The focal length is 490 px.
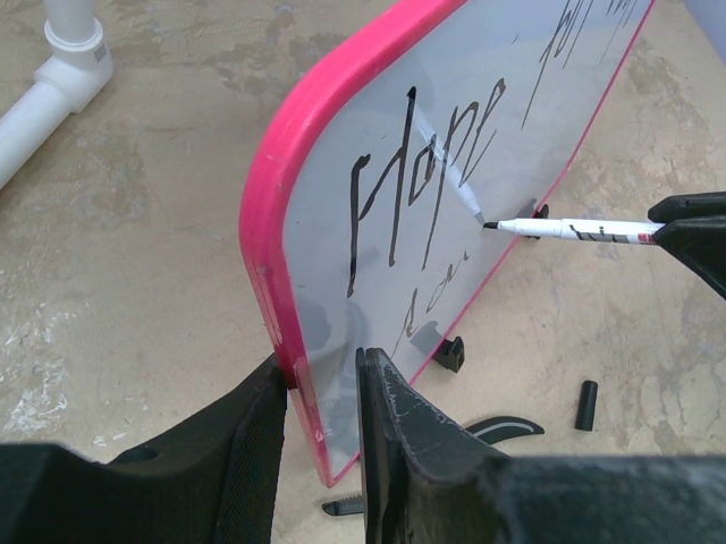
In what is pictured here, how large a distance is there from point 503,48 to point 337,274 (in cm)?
7.4

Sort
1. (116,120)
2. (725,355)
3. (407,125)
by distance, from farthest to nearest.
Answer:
(725,355) > (116,120) > (407,125)

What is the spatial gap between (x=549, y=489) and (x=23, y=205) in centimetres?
36.5

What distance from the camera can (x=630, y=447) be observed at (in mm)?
399

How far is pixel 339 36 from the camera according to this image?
0.440 metres

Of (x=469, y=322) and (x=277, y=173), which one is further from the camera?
(x=469, y=322)

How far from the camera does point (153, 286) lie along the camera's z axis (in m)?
0.319

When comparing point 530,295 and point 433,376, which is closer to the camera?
point 433,376

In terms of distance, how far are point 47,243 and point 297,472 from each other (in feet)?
0.715

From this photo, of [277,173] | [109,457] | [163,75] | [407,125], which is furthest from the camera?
[163,75]

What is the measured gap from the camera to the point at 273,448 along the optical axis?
10.8 centimetres

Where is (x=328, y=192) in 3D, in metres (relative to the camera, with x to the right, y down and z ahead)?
(-0.006, -0.015, 0.091)

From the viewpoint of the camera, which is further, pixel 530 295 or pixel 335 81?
pixel 530 295

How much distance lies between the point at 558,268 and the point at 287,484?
11.44 inches

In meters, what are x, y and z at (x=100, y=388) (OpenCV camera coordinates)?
(-0.159, 0.071, 0.290)

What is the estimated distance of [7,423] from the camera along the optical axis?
10.61 inches

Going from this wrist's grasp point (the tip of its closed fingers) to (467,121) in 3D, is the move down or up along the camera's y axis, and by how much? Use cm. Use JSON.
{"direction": "up", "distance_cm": 6.7}

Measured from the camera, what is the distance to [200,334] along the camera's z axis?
1.046ft

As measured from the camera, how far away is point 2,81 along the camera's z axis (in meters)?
0.330

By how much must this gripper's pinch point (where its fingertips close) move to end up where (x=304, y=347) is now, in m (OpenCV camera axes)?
(-0.004, -0.007, -0.028)

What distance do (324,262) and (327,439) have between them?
11.3 centimetres

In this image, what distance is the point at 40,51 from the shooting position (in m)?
0.345

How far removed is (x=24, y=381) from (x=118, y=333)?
0.056 meters

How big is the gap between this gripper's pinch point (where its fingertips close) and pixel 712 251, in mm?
175

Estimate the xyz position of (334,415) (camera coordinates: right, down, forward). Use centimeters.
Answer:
(-1.1, 5.3, 18.1)

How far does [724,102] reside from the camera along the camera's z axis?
1.975 feet

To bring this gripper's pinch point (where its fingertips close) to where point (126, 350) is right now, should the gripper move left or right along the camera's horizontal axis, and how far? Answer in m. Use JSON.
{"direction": "left", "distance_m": 0.138}
